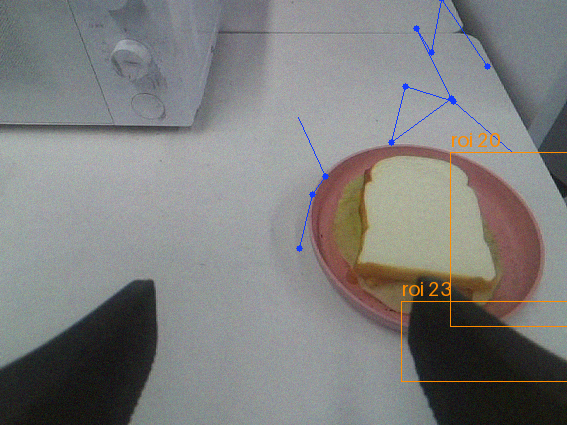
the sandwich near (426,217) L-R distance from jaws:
right: 5.1 inches
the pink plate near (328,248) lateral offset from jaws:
right: 1.8 inches
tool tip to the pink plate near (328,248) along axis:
10.3 inches
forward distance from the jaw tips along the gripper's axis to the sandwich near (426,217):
9.8 inches
